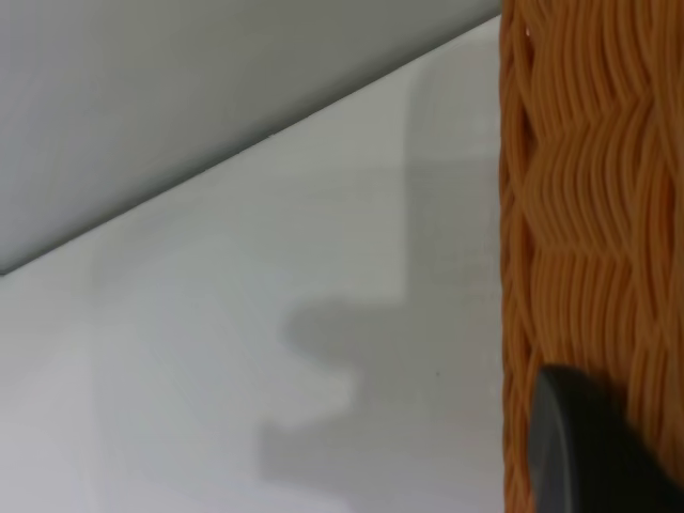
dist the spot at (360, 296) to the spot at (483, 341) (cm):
6.7
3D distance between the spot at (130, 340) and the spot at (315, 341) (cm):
9.8
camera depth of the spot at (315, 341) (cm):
34.0
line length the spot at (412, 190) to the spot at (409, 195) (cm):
0.3
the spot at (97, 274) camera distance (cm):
35.7
